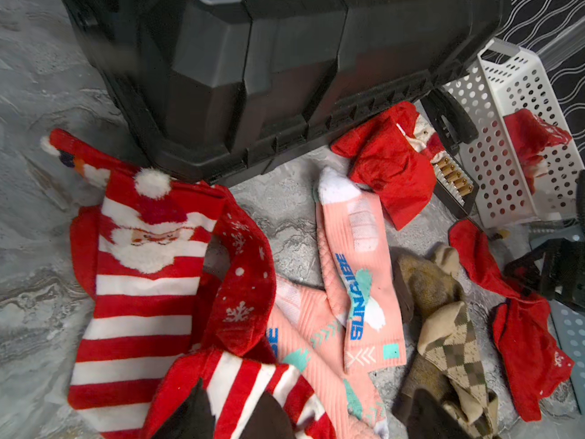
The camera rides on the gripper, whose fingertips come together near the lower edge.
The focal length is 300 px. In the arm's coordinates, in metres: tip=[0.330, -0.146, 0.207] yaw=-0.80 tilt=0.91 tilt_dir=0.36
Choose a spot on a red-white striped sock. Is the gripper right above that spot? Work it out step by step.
Red-white striped sock: at (233, 392)
Where the gripper would land: (231, 380)
Offset right in the picture ~ 0.002 m
Offset up in the picture ~ -0.006 m
Picture right, in the arm's axes = (cos(yaw), sin(yaw)) = (cos(-0.80), sin(-0.80)) = (0.697, -0.717)
Picture up, in the arm's axes = (-sin(yaw), cos(yaw)) = (0.717, 0.697)
Move = offset right * picture right + offset up * picture up = 0.002 * (0.697, -0.717) + (-0.006) * (0.717, 0.697) = (-0.003, -0.006) m
Goal = tip + move = (0.330, -0.146) + (-0.003, -0.006) = (0.327, -0.152) m
Distance to move = sqrt((-0.003)**2 + (-0.006)**2) = 0.007 m
Lined up (within 0.02 m)? 0.007 < 0.02, so yes
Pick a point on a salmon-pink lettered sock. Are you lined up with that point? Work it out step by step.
Salmon-pink lettered sock: at (358, 281)
Where the gripper would land: (231, 380)
Offset right in the picture ~ 0.133 m
Offset up in the picture ~ 0.081 m
Picture right, in the arm's axes = (cos(yaw), sin(yaw)) = (cos(-0.80), sin(-0.80)) = (0.697, -0.717)
Picture up, in the arm's axes = (-sin(yaw), cos(yaw)) = (0.717, 0.697)
Move = offset right * picture right + offset up * picture up = 0.133 * (0.697, -0.717) + 0.081 * (0.717, 0.697) = (0.151, -0.039) m
Goal = tip + move = (0.330, -0.146) + (0.151, -0.039) = (0.481, -0.185) m
Distance to move = sqrt(0.151**2 + (-0.039)**2) = 0.156 m
Lined up (within 0.02 m)? 0.156 >= 0.02, so no
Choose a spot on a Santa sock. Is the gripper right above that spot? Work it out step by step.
Santa sock: at (150, 272)
Where the gripper would land: (231, 380)
Offset right in the picture ~ -0.058 m
Offset up in the picture ~ 0.071 m
Picture right, in the arm's axes = (cos(yaw), sin(yaw)) = (cos(-0.80), sin(-0.80)) = (0.697, -0.717)
Picture up, in the arm's axes = (-sin(yaw), cos(yaw)) = (0.717, 0.697)
Move = offset right * picture right + offset up * picture up = -0.058 * (0.697, -0.717) + 0.071 * (0.717, 0.697) = (0.010, 0.091) m
Goal = tip + move = (0.330, -0.146) + (0.010, 0.091) = (0.340, -0.055) m
Distance to move = sqrt(0.010**2 + 0.091**2) = 0.092 m
Lined up (within 0.02 m)? 0.092 >= 0.02, so no
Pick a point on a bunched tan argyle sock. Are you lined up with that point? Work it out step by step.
Bunched tan argyle sock: at (451, 346)
Where the gripper would land: (231, 380)
Offset right in the picture ~ 0.265 m
Offset up in the picture ~ 0.022 m
Picture right, in the arm's axes = (cos(yaw), sin(yaw)) = (cos(-0.80), sin(-0.80)) = (0.697, -0.717)
Picture up, in the arm's axes = (-sin(yaw), cos(yaw)) = (0.717, 0.697)
Move = offset right * picture right + offset up * picture up = 0.265 * (0.697, -0.717) + 0.022 * (0.717, 0.697) = (0.200, -0.175) m
Goal = tip + move = (0.330, -0.146) + (0.200, -0.175) = (0.530, -0.321) m
Distance to move = sqrt(0.200**2 + (-0.175)**2) = 0.266 m
Lined up (within 0.02 m)? 0.266 >= 0.02, so no
